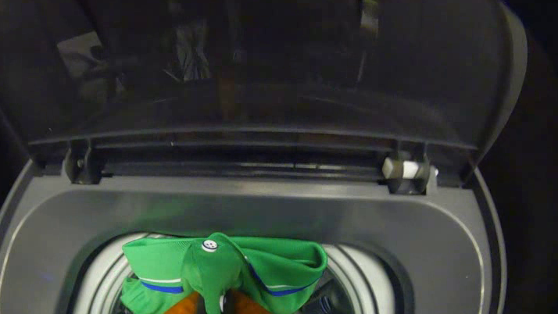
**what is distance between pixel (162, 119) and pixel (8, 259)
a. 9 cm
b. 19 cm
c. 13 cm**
b

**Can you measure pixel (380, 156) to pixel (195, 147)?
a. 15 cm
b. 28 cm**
a

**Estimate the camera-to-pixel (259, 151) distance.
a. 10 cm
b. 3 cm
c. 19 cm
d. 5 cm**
c

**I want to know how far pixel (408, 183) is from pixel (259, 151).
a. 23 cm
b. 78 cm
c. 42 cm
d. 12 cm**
d

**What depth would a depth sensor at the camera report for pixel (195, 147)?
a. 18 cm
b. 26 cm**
a

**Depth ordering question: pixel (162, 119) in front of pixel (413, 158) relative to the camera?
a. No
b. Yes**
b

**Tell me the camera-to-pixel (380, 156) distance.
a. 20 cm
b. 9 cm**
a

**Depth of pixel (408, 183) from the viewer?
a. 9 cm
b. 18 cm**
b

